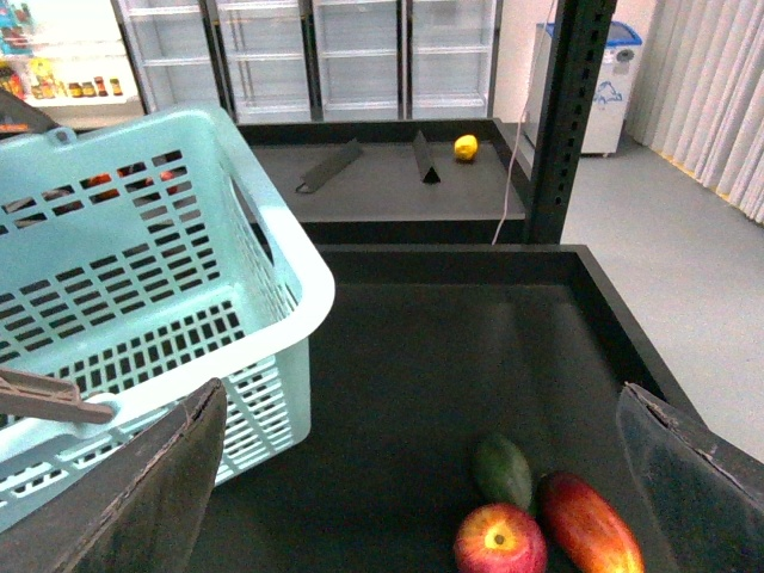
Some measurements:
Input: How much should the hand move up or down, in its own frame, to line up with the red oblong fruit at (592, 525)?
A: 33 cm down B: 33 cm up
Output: A
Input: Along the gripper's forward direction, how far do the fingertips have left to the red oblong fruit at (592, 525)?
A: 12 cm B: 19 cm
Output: B
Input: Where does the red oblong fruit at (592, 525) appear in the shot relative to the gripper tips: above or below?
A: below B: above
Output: A
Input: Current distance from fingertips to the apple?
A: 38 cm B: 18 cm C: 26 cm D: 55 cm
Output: A
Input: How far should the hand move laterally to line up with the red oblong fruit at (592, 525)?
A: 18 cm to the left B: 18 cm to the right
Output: B
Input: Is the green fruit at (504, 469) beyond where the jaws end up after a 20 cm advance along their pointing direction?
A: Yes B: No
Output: A
